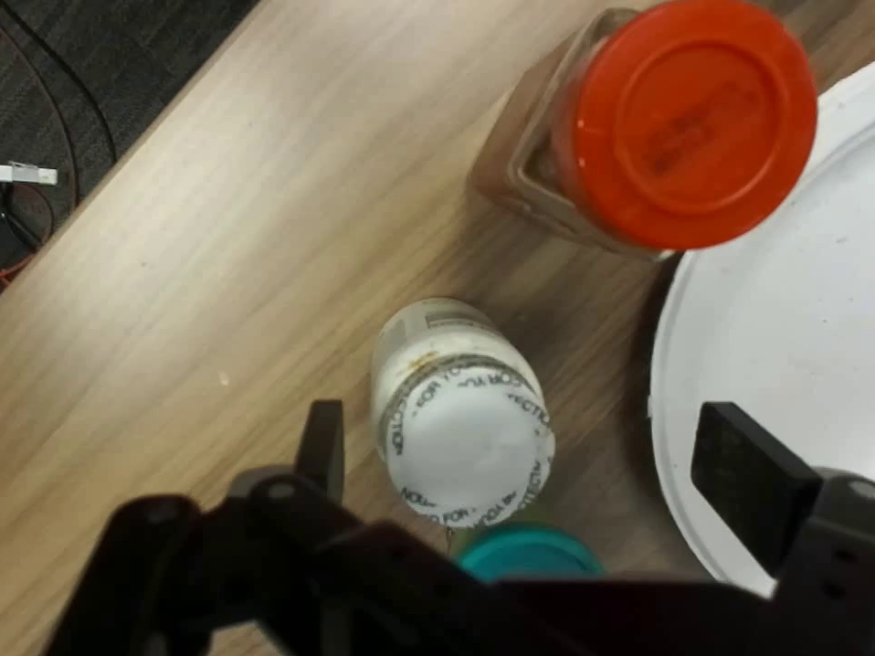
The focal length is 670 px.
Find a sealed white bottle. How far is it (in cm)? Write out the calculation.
Location: (467, 444)
Edges: (374, 433), (543, 391)
Span in pixels = √((543 - 374)² + (433 - 391)²) = 174 px
Real span ≈ 4.1 cm
Distance = focal length × real span / span in pixels = 670 × 4.1 / 174 = 15.8 cm
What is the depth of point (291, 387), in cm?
23.8
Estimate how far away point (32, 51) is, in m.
1.215
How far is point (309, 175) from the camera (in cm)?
22.2
